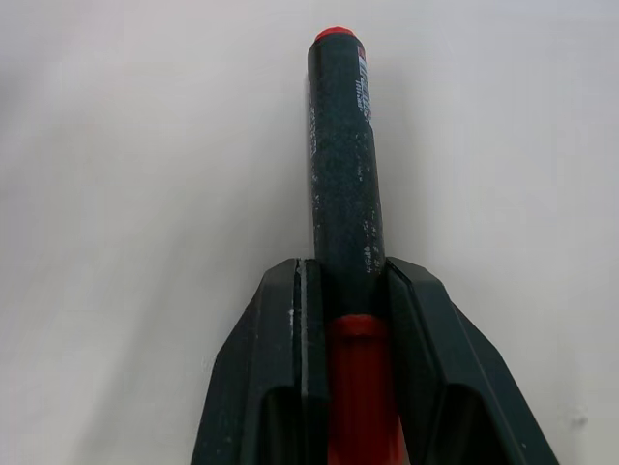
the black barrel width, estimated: 1.6 centimeters.
